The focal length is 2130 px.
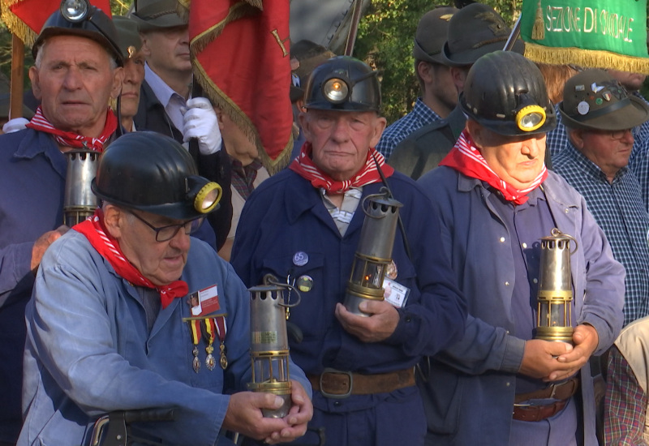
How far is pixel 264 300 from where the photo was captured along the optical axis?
7.57m

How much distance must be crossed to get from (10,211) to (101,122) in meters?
1.12

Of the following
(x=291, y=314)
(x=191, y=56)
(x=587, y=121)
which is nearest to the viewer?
(x=291, y=314)

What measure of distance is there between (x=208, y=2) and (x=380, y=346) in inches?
87.5

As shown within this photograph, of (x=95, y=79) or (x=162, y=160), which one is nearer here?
(x=162, y=160)

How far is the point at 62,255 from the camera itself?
7305 mm

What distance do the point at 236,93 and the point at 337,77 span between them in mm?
1523

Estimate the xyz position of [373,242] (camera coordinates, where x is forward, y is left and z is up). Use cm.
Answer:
(874, -20, -8)

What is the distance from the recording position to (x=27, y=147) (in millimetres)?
9328

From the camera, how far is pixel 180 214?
7.43 metres

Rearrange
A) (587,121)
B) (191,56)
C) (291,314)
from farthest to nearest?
(587,121)
(191,56)
(291,314)

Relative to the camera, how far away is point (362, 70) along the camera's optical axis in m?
9.49

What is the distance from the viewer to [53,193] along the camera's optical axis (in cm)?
918

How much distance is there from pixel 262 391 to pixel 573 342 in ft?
9.19

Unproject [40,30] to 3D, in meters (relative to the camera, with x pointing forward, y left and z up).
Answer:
(10.98, 1.46, 0.99)

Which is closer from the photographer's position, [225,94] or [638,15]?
[225,94]

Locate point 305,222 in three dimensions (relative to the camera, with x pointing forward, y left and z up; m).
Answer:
(9.34, 0.08, 0.00)

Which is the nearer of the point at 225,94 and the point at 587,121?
the point at 225,94

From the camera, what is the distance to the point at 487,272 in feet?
32.6

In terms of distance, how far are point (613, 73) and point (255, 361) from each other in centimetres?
849

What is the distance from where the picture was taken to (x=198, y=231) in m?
9.41

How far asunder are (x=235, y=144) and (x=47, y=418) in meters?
5.15

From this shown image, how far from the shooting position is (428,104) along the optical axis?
46.9ft
